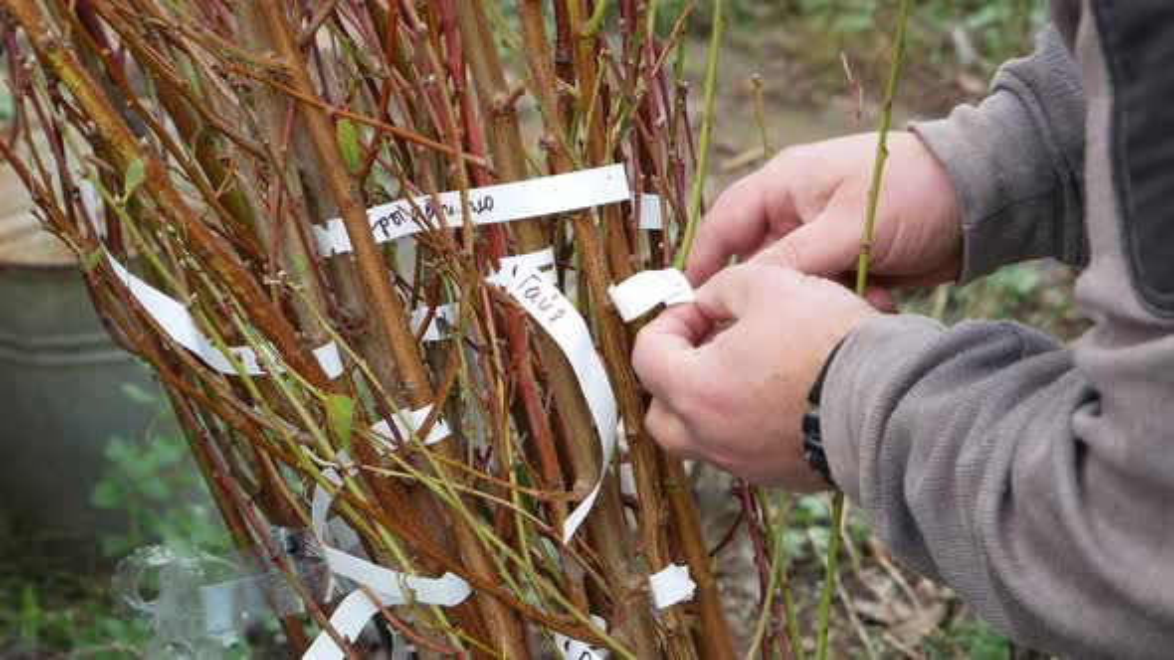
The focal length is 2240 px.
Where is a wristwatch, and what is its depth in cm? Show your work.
Location: (814, 424)
Endpoints: (814, 472), (840, 340)
Size in pixels = sqrt((840 - 814)^2 + (472 - 340)^2) = 135 px
Actual size: about 6.1 cm
Distance = focal length * actual size / size in pixels = 2240 * 6.1 / 135 = 101.2 cm
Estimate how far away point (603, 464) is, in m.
1.145
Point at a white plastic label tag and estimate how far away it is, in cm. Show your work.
Location: (486, 205)
Endpoints: (315, 233), (625, 181)
Size in pixels = sqrt((625 - 315)^2 + (233 - 181)^2) = 314 px
Actual size: about 15.4 cm
Distance = focal length * actual size / size in pixels = 2240 * 15.4 / 314 = 109.9 cm
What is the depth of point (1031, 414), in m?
0.961
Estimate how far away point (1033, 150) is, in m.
1.176
